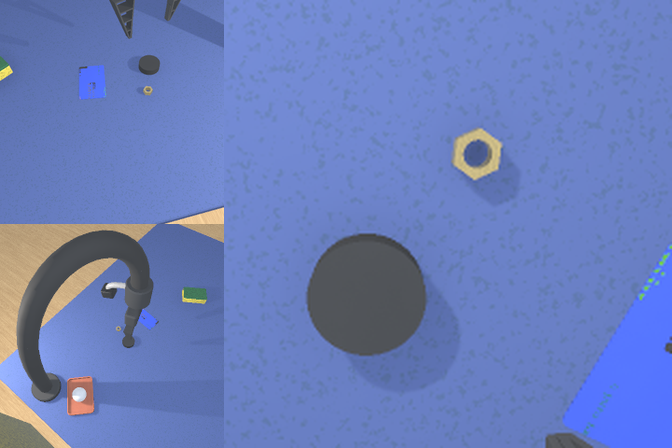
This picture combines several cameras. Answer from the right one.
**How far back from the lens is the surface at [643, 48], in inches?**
Looks like 9.0 in.

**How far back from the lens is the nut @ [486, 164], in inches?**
Looks like 8.8 in.

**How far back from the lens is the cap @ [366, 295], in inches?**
Looks like 8.6 in.

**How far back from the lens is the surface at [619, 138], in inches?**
Looks like 9.2 in.

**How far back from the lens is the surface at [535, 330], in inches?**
Looks like 9.6 in.

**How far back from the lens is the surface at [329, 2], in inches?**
Looks like 8.4 in.

